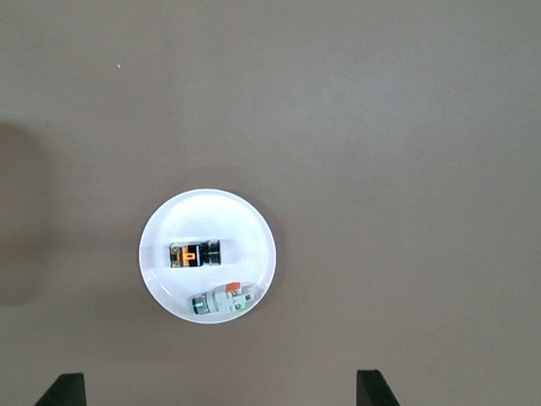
Query: How broad is the pink plate?
Result: 0.184 m
